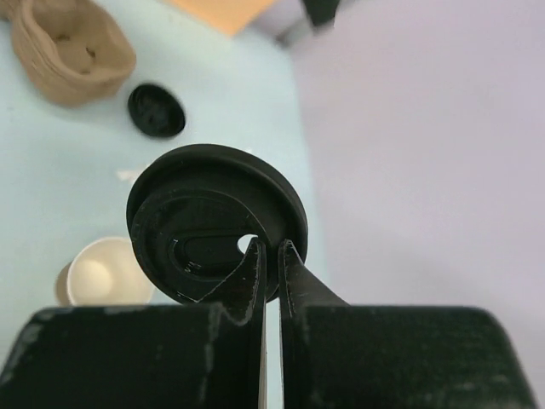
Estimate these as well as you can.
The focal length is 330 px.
Measured from the camera, the surface at (232, 241) is 146 millimeters away.
The range from the camera to the surface at (185, 113) is 576 millimeters.
The scene depth at the surface at (280, 59) is 857 millimeters.
Along the camera's viewing axis, the surface at (47, 258) is 371 millimeters out.
Out of the surface at (179, 126) and the surface at (21, 122), closest to the camera is the surface at (21, 122).
Looking through the camera, the surface at (192, 68) is about 613 millimeters away.
The actual distance between the surface at (47, 258) and the surface at (185, 113) is close to 316 millimeters.
